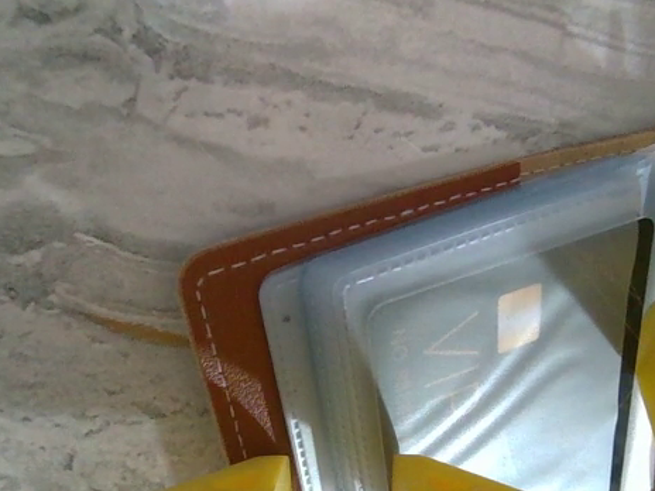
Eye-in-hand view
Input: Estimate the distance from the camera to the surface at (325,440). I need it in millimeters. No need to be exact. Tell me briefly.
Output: Roughly 89 mm from the viewpoint.
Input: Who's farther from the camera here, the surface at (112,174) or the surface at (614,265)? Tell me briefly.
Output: That would be the surface at (614,265).
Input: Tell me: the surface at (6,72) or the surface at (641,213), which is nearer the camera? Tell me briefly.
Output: The surface at (6,72) is in front.
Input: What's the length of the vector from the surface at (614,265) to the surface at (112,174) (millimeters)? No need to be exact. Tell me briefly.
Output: Straight line: 86 mm.
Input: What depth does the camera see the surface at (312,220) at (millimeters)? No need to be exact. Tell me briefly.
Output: Approximately 82 mm.
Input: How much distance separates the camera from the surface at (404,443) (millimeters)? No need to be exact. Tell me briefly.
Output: Estimated at 94 mm.
